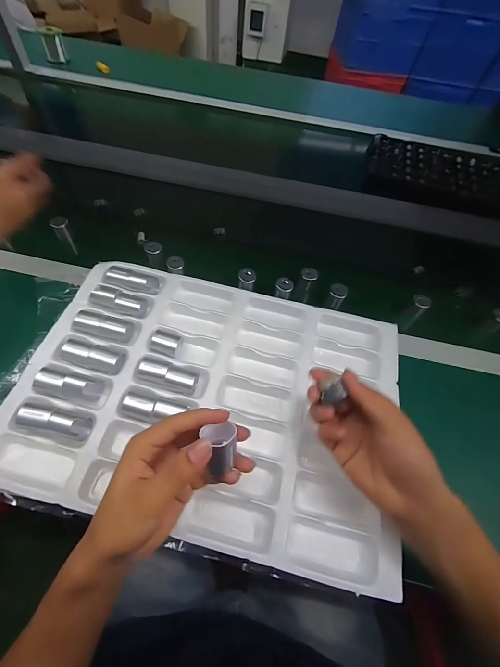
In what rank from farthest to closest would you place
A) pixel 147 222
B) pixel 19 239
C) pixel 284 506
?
1. pixel 147 222
2. pixel 19 239
3. pixel 284 506

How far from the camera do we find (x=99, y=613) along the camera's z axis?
0.864 ft

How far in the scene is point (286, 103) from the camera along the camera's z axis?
2.088 meters

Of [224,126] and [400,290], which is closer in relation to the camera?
[400,290]

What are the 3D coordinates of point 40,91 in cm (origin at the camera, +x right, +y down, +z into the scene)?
(-68.4, -78.8, 95.4)

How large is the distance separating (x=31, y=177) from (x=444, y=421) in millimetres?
726

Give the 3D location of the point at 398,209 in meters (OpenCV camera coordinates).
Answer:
(0.438, -0.368, 0.913)

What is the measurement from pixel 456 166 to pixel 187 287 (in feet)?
2.601

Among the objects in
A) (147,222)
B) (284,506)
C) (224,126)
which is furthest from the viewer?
(224,126)

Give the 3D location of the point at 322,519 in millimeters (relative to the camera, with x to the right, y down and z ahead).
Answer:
(73, 190, 311)

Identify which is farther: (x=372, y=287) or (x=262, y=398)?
(x=372, y=287)

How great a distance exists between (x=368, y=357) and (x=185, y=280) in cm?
28.9

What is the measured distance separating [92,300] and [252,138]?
6.738 ft

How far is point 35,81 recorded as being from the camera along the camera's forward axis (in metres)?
0.921

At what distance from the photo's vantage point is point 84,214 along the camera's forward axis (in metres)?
0.601

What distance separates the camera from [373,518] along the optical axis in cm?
32.2

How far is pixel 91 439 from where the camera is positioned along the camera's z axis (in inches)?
12.74

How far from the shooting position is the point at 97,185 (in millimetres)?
596

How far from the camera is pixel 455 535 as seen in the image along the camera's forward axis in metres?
0.257

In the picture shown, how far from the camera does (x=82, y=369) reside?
36.1 centimetres

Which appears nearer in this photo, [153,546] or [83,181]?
[153,546]

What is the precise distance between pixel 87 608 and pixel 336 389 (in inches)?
11.34

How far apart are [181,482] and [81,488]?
0.498 ft
